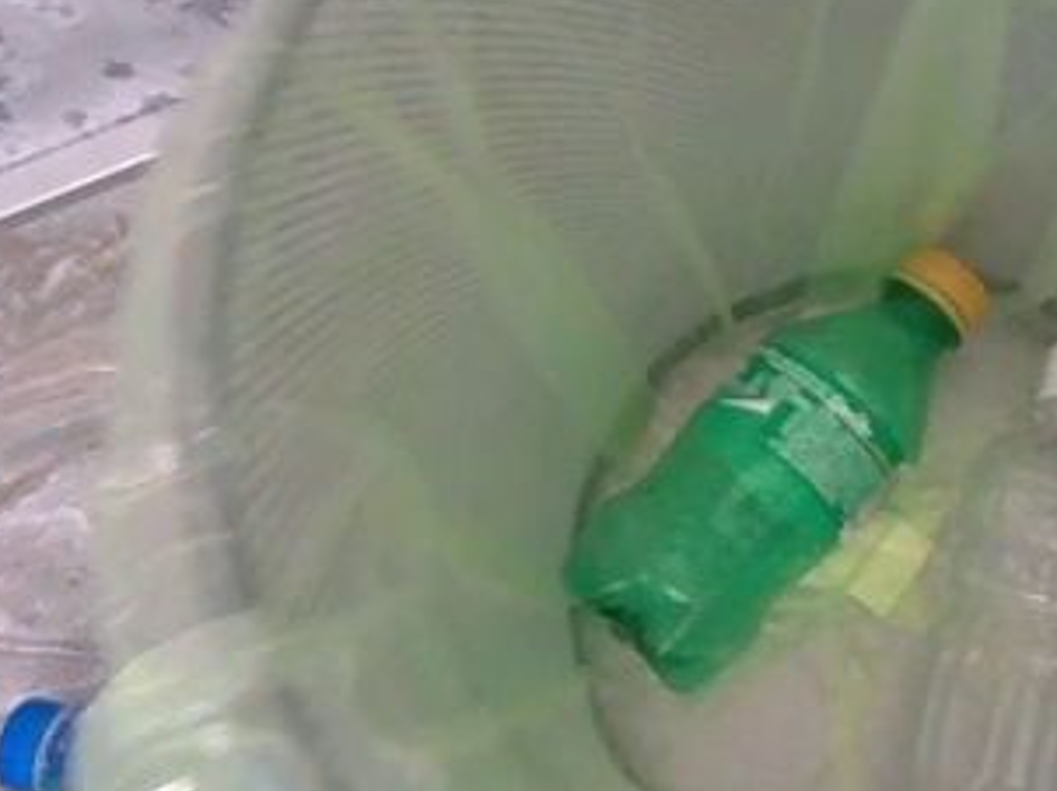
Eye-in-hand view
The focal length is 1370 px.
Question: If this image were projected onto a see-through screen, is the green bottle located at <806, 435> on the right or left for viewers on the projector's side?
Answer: Right.

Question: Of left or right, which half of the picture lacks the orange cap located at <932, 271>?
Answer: Left.

